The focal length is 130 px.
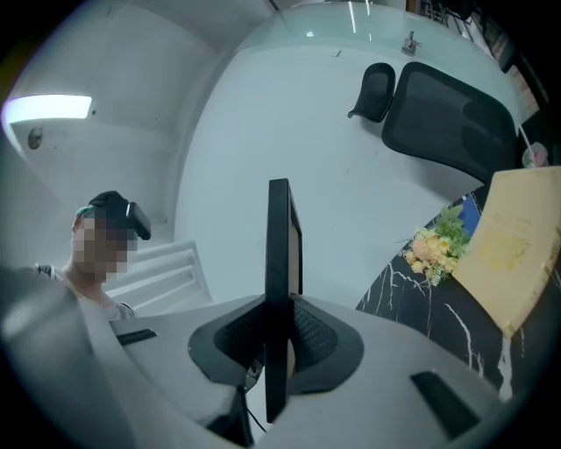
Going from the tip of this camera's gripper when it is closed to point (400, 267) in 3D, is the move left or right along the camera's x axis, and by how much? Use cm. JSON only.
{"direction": "right", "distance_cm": 44.0}

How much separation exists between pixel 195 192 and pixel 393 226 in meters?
1.48

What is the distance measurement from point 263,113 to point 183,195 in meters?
1.12

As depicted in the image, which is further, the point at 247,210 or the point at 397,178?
the point at 247,210

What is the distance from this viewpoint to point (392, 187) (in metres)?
0.48

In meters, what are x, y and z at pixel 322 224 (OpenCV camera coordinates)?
(0.202, -0.014, 0.648)

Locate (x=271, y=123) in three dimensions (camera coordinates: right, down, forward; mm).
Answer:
(-63, -627, 687)

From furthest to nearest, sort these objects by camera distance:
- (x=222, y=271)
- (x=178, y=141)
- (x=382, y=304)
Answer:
(x=178, y=141) > (x=222, y=271) > (x=382, y=304)

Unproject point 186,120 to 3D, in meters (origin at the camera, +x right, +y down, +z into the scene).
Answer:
(-1.289, -1.437, 1.282)

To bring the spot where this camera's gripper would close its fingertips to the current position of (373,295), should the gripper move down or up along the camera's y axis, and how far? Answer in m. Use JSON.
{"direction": "down", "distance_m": 0.226}

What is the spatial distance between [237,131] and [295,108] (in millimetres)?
433

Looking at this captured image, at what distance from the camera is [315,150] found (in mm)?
609

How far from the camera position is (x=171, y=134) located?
1265 mm

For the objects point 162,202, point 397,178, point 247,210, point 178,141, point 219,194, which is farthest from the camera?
point 162,202

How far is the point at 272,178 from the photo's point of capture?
0.74m

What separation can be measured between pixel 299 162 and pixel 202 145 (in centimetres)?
95.0

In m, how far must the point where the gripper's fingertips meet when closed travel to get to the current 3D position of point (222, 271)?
1.12

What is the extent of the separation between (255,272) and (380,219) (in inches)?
31.67

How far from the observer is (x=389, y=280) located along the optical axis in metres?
0.40

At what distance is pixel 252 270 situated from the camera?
89.7cm

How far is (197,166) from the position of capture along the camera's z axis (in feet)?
3.42

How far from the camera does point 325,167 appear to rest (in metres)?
0.60

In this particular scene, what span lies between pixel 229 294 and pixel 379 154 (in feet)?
4.68

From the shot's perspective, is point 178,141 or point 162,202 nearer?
point 178,141

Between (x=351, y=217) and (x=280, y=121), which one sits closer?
(x=351, y=217)

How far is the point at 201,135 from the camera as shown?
38.90 inches

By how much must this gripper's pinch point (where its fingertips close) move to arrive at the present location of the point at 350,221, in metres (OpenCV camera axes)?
(0.330, -0.078, 0.481)
